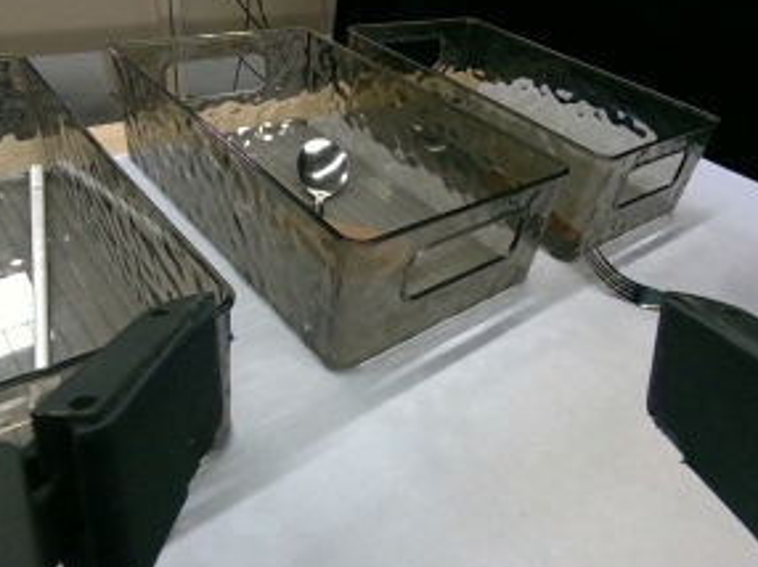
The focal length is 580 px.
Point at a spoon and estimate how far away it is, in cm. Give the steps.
Position in the image: (324, 160)
Edges: (300, 176), (345, 176)
Span in the image = 345 - 300 = 45 px
True span ≈ 3.1 cm
Depth = focal length * true span / span in the image = 580 * 3.1 / 45 = 40.0 cm
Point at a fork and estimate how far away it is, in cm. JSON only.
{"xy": [637, 292], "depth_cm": 35.6}
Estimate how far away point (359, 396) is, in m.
0.27
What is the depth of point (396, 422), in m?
0.26
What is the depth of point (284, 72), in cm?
45.9
